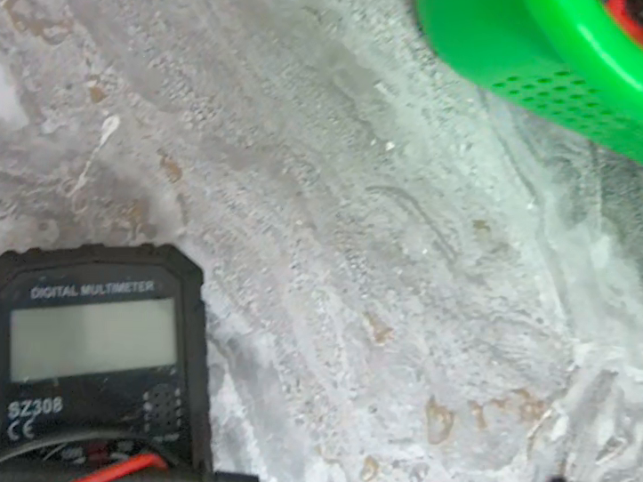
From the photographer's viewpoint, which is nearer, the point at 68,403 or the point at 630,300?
the point at 68,403

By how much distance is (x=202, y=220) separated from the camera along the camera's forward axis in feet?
0.674

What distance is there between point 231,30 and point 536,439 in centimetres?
19.6

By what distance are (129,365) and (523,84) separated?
163mm

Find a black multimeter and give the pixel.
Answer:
(89,360)

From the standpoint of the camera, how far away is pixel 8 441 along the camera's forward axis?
0.153 metres

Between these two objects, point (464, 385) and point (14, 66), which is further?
point (464, 385)

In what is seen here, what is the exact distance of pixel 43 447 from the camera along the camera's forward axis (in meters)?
0.155

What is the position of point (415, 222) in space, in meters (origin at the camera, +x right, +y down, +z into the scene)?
(0.036, -0.008, 0.242)

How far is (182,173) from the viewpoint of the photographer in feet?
0.664

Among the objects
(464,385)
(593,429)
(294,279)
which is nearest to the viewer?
(294,279)

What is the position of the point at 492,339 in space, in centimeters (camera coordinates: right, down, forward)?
(6.7, 3.6, 25.6)

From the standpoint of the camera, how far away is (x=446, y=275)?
0.247 metres

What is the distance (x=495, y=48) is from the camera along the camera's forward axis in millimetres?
202

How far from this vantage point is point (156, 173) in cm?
19.9

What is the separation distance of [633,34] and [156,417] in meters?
0.188

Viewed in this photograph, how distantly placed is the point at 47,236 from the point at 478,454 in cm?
18.1

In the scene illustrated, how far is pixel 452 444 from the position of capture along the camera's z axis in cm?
24.7
